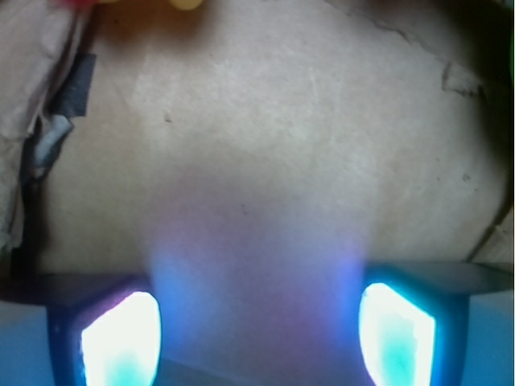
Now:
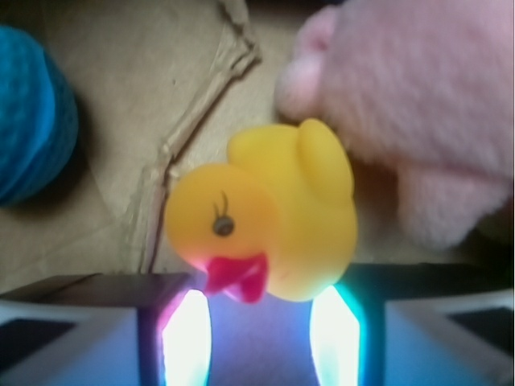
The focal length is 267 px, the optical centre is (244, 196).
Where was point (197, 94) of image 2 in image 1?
out of view
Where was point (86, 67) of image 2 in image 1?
out of view
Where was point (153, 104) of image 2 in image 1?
out of view
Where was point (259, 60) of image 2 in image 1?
out of view
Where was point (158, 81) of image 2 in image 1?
out of view
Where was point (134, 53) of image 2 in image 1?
out of view
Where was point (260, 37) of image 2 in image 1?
out of view
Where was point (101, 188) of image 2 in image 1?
out of view
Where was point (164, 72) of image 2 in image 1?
out of view
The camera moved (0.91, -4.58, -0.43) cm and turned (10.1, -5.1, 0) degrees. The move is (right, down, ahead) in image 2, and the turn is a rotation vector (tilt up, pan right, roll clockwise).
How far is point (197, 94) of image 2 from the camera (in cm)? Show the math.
Match in image 1: out of view, so can't triangulate
Depth ≈ 6.8 cm
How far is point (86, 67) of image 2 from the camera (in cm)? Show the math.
Match in image 1: out of view, so can't triangulate
Depth ≈ 7.3 cm
